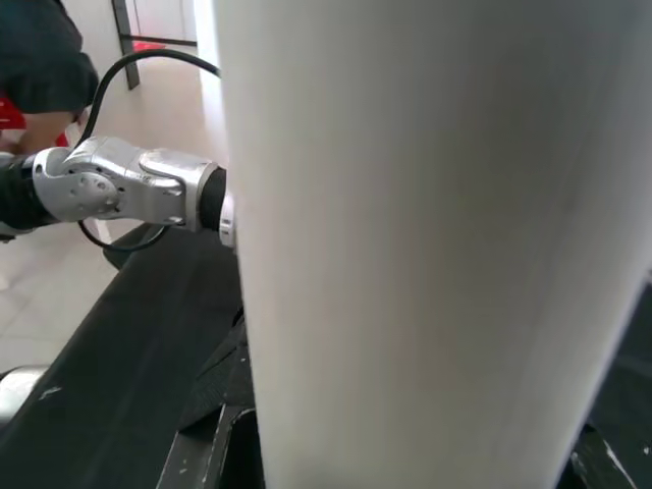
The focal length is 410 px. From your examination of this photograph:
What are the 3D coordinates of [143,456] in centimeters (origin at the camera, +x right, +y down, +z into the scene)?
(-13.1, 15.8, 29.8)

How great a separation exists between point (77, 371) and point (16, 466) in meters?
0.07

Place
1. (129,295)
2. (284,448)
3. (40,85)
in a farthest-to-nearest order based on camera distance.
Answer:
(40,85) > (129,295) > (284,448)

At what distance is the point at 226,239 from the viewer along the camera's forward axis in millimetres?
311

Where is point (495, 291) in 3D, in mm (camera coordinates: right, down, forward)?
(20, 6, 47)

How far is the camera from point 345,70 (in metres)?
0.04

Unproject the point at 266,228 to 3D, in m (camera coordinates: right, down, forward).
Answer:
(-0.007, -0.001, 0.052)

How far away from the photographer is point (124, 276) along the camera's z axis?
1.431ft

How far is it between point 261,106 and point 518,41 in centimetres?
2.7

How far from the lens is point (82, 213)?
304 mm

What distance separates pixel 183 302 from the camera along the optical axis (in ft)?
1.37

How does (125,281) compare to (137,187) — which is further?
(125,281)

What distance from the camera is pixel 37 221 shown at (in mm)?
313

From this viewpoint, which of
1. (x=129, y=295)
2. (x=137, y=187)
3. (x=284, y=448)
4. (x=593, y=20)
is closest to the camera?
(x=593, y=20)

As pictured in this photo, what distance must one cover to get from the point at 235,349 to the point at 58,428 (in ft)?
1.05

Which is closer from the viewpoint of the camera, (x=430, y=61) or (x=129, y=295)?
(x=430, y=61)

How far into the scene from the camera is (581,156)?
41 millimetres

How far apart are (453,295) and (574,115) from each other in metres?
0.02

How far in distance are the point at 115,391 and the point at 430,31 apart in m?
0.38

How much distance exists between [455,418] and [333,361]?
0.73 inches

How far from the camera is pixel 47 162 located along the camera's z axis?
11.68 inches

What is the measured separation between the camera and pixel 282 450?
0.201 feet

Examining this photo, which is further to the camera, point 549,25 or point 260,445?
point 260,445
